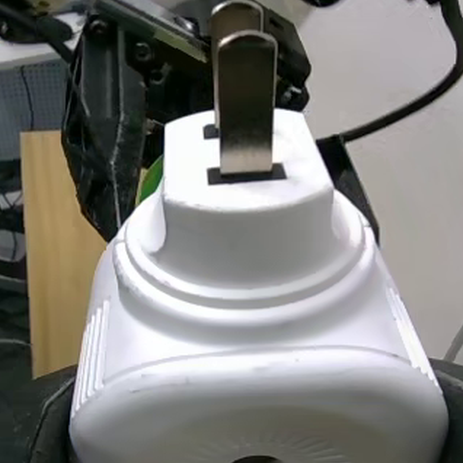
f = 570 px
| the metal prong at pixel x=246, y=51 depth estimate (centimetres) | 6.6 |
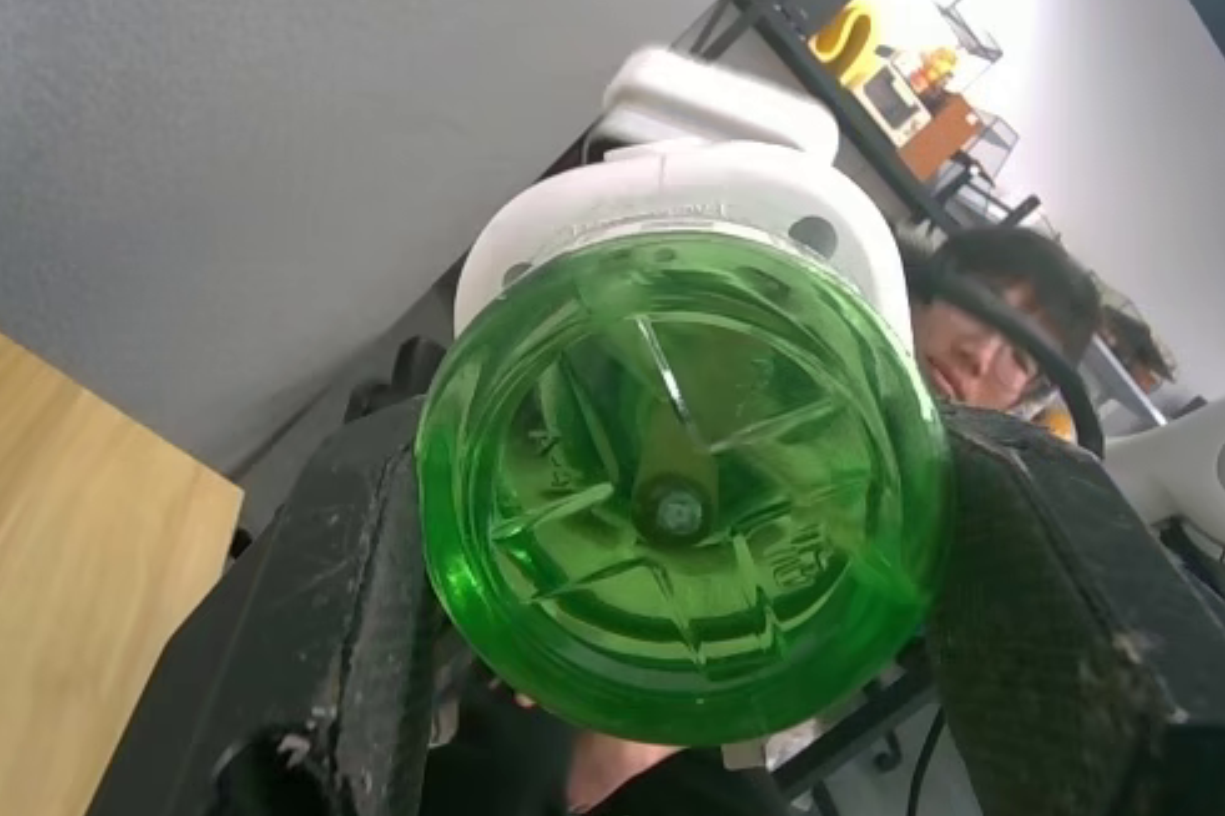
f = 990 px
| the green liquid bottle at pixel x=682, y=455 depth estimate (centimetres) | 8.7 |
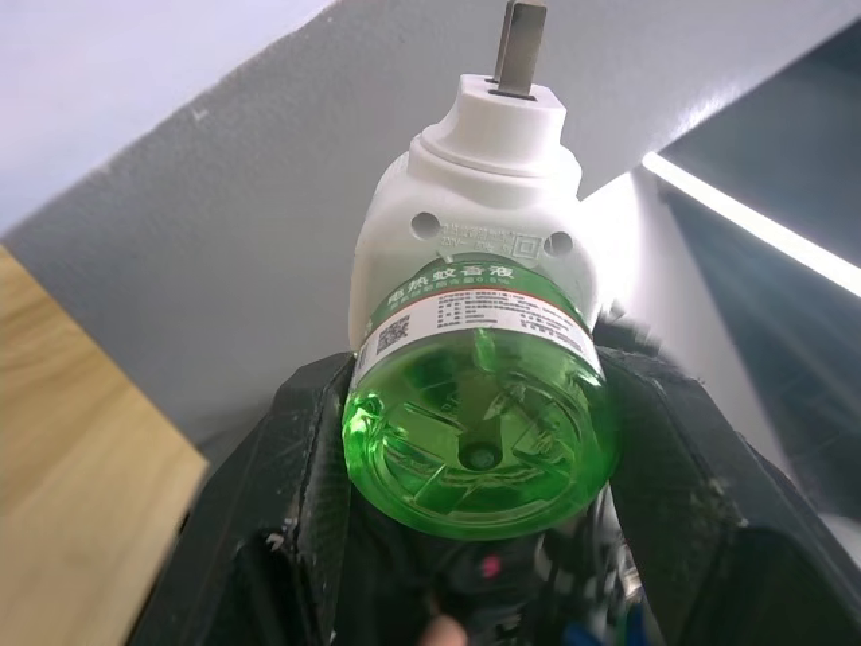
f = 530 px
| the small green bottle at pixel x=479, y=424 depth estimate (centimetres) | 8.2 |
